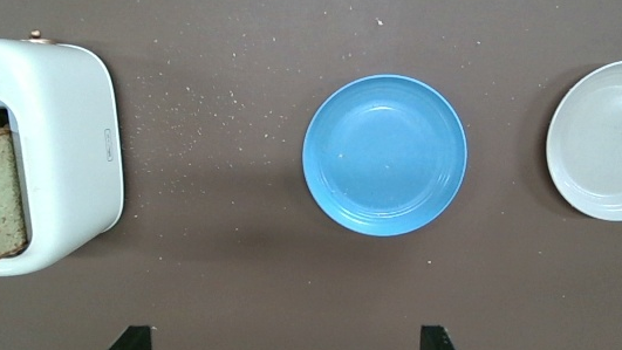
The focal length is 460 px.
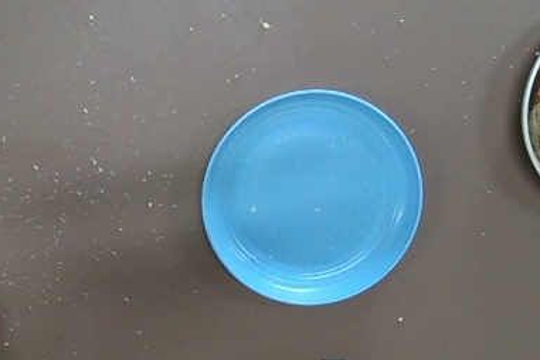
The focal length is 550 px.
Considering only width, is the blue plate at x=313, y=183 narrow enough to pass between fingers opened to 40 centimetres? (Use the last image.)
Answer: Yep.
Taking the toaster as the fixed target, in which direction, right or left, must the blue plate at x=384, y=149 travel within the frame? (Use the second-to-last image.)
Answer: Left.
